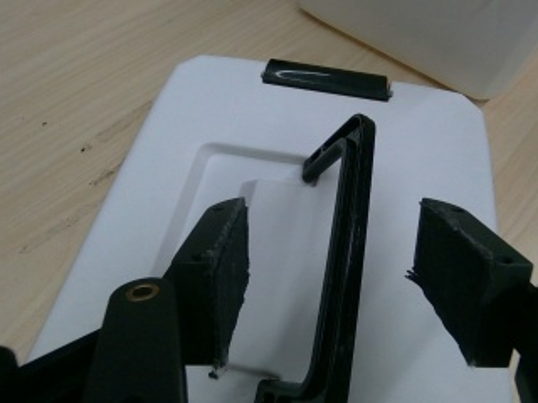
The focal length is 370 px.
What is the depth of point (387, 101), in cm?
19.6
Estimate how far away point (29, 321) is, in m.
0.16
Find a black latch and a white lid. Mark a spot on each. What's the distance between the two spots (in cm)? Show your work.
Black latch: pixel (325, 79), depth ≈ 19.9 cm
White lid: pixel (222, 109), depth ≈ 19.1 cm
Offset in the image plane ≈ 5.7 cm
Depth offset = 19.9 - 19.1 = 0.8 cm
Total distance = √(offset in the image plane² + depth offset²) = √(5.7² + 0.8²) = 5.8 cm
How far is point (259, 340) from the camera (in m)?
0.14
